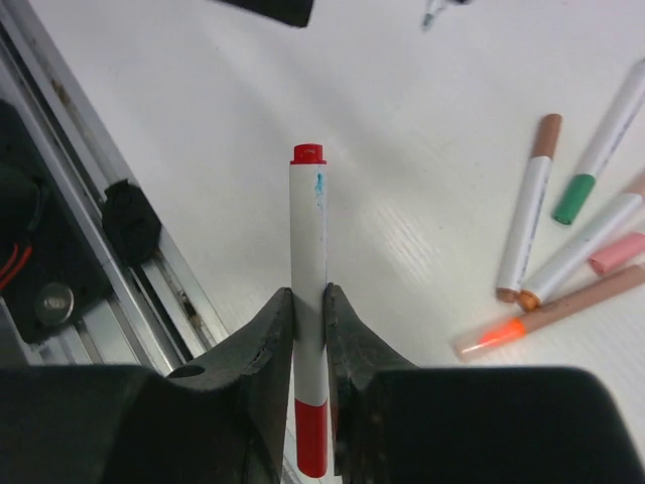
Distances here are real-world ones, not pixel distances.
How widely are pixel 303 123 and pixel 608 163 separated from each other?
0.197 m

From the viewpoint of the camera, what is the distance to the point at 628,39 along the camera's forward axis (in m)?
0.259

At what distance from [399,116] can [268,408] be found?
235 mm

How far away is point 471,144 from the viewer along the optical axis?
0.259 meters

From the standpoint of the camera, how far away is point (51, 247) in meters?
0.277

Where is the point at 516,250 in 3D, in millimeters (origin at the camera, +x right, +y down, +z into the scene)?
(115, 3, 238)

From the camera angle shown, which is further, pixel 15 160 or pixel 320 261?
pixel 15 160

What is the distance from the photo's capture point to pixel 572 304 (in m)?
0.225

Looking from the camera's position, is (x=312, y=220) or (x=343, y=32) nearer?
(x=312, y=220)

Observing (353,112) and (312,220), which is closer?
(312,220)

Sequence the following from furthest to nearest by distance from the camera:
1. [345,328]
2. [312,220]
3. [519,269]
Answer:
[519,269] > [312,220] > [345,328]

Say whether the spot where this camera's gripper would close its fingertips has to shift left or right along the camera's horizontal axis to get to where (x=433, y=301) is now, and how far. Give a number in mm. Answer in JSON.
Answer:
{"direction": "right", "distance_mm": 72}

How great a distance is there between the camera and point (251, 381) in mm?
65

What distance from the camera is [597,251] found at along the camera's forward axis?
23.3 centimetres

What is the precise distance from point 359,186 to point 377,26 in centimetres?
12.2

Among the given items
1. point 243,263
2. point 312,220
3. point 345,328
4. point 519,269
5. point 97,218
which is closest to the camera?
point 345,328

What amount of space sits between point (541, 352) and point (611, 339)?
0.129 feet

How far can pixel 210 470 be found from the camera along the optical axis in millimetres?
51

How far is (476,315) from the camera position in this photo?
0.782 ft

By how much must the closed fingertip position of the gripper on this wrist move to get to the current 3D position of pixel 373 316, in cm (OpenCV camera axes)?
(3.6, 2.5, 9.8)

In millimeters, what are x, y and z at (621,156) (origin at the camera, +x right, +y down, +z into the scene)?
(185, -55, 245)

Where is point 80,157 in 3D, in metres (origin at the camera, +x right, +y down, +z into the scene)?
(-0.186, -0.066, 0.300)

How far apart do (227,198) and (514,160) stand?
0.191 m

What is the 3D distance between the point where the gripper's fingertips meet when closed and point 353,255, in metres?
0.110

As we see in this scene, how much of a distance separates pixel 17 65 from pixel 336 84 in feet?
0.882

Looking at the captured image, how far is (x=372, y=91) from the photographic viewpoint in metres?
0.276

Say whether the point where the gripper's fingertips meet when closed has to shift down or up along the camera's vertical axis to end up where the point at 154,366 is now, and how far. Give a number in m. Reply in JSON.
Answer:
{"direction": "down", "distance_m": 0.060}
